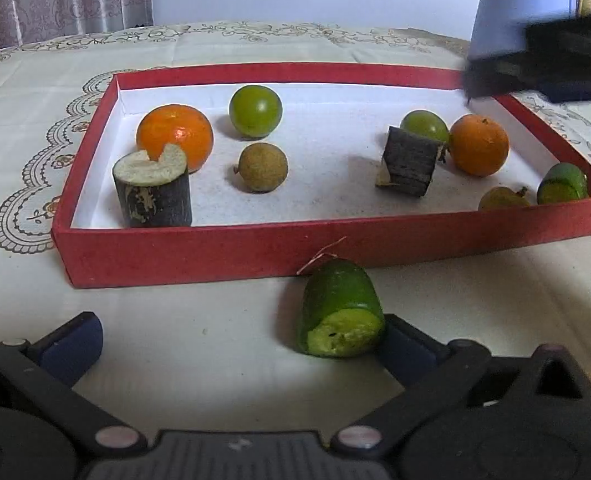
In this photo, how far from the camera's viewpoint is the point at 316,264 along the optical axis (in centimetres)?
17.1

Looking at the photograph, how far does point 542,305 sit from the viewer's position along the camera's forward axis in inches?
6.88

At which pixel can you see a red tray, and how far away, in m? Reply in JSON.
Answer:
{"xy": [207, 250], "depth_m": 0.152}

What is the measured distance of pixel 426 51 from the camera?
52.0cm

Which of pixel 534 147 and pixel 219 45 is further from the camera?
pixel 219 45

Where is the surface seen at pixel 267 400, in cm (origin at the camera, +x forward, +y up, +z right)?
(13.1, -5.4, -0.8)

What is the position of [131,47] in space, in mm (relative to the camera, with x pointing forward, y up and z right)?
(425, 229, -190)

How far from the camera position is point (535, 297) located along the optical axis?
17.9 cm

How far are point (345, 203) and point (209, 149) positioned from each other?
0.259 feet

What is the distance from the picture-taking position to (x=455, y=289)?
0.179m

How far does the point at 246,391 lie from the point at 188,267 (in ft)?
0.177

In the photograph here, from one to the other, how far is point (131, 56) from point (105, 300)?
356 mm

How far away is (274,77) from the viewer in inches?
11.67

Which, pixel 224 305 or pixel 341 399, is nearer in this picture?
pixel 341 399

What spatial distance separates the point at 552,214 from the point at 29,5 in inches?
39.38

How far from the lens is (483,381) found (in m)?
0.085

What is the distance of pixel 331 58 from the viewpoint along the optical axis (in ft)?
1.410

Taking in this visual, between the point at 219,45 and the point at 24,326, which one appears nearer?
the point at 24,326

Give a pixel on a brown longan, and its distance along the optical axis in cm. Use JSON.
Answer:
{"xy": [263, 167], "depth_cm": 20.5}
